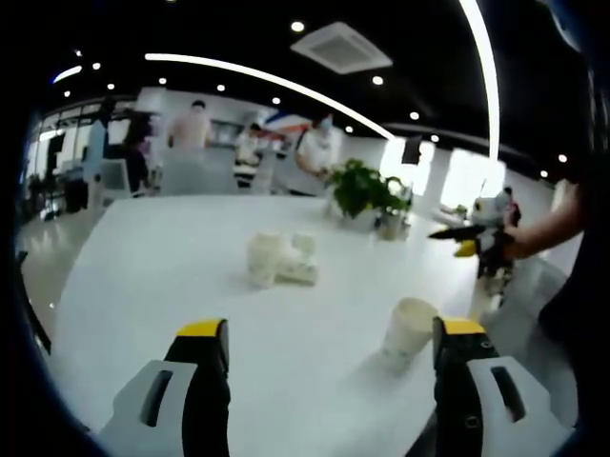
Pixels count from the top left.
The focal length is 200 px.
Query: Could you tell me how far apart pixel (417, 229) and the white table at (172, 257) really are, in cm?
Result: About 130.8 cm.
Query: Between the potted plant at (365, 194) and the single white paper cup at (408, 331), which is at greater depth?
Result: The potted plant.
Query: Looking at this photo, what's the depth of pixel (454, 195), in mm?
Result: About 4397 mm.
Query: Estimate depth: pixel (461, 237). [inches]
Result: About 15.3 in.
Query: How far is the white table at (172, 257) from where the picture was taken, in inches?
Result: About 14.5 in.
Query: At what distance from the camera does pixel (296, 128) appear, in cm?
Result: About 520.3 cm.
